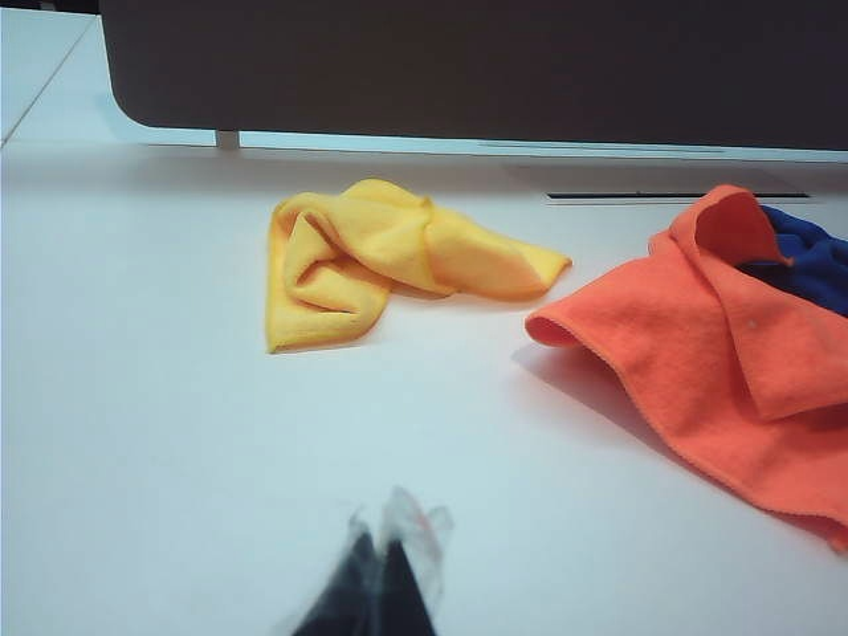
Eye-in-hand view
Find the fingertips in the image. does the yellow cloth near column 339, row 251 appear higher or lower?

higher

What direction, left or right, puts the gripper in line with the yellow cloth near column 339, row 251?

left

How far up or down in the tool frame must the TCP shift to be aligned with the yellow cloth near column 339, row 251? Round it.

down by 9 cm

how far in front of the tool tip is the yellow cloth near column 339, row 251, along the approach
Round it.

34 cm

